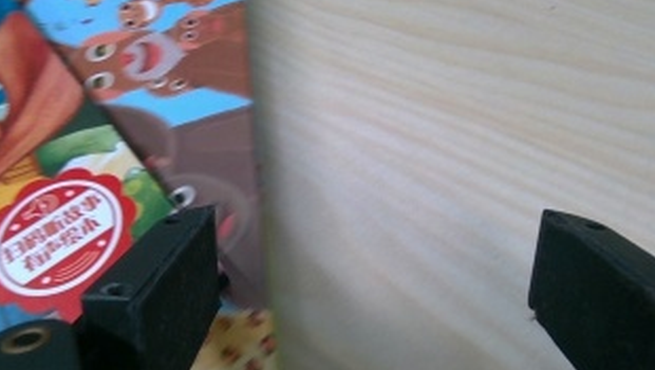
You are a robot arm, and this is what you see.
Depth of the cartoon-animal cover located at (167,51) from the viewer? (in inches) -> 6.0 in or so.
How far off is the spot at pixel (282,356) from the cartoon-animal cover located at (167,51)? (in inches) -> Around 4.1 in.
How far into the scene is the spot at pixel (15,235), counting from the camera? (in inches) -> Somewhere near 4.7 in.
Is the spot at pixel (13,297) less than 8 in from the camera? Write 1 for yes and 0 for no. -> 1
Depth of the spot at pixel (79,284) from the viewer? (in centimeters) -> Roughly 11.1 cm.
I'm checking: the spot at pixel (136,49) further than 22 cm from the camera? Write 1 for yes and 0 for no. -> 0
